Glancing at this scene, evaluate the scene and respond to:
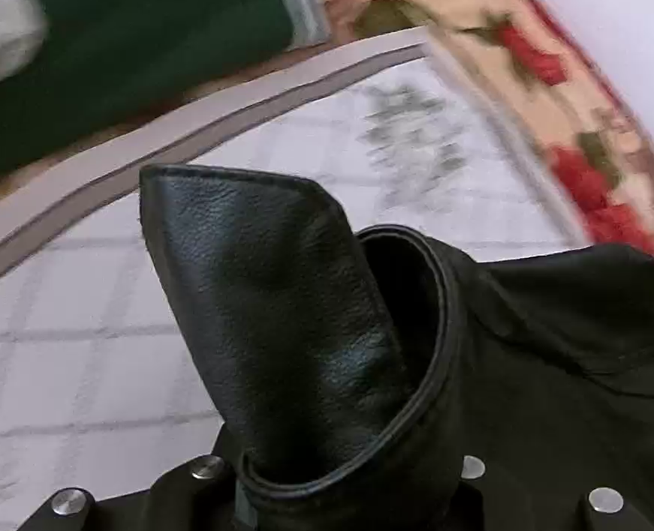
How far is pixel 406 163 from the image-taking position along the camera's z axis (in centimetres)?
44.9

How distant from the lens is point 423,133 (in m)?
0.474

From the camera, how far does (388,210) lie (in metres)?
0.419

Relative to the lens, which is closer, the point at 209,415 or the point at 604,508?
the point at 604,508

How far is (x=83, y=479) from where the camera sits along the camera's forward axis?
9.46 inches

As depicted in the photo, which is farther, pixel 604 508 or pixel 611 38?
pixel 611 38

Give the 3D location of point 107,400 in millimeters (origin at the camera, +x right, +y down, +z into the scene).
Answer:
(-140, 87, 265)

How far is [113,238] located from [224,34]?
0.662 feet

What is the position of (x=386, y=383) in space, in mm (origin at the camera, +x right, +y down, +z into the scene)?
(9, 18, 69)

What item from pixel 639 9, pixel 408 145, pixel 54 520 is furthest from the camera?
pixel 639 9

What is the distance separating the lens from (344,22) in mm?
486

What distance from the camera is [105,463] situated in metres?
0.251

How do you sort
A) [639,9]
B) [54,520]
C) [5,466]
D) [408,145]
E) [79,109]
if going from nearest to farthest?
[54,520]
[5,466]
[79,109]
[408,145]
[639,9]

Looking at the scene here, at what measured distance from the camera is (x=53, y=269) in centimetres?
27.3

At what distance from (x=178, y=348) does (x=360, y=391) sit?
0.255 metres

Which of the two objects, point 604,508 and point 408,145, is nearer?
point 604,508

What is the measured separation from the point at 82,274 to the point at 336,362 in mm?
271

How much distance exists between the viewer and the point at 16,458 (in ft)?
0.734

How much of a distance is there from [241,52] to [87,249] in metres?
0.220

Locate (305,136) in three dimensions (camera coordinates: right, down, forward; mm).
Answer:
(-19, -116, 405)

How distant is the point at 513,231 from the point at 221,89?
0.344m

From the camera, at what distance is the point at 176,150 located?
34.2cm
